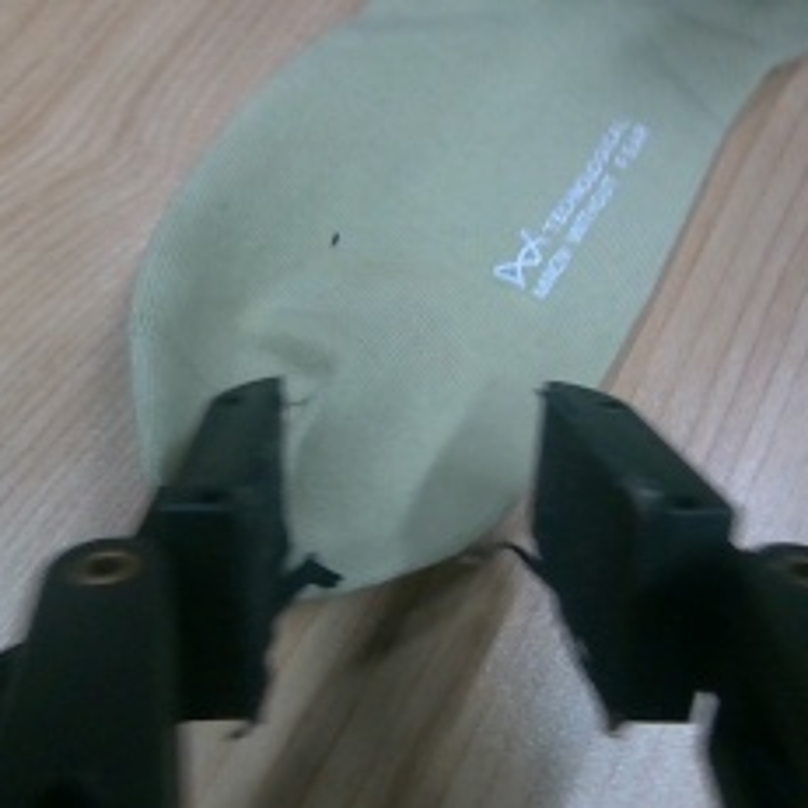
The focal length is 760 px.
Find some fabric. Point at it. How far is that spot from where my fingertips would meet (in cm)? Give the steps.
Where the fingertips would meet: pixel (407, 470), depth: about 11.4 cm
Fabric: pixel (410, 246), depth: about 13.3 cm
Forward = object depth - fingertip depth = 13.3 - 11.4 = 1.9 cm
Right of the fingertips: about 0.2 cm
Down from the fingertips: about -3.8 cm
Distance = sqrt(forward^2 + right^2 + down^2) = sqrt(1.9^2 + 0.2^2 + (-3.8)^2) = 4.3 cm
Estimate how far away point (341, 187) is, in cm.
12.9
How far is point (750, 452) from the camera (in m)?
0.125
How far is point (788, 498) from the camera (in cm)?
12.2
